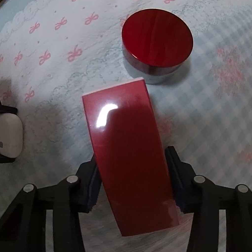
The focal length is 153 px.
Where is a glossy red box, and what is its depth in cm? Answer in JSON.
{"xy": [131, 160], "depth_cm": 8.2}
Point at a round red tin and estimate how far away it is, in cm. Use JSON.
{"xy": [157, 41], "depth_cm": 9.2}
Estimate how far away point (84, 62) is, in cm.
12.4
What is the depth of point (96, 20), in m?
0.127
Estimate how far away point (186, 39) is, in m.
0.092
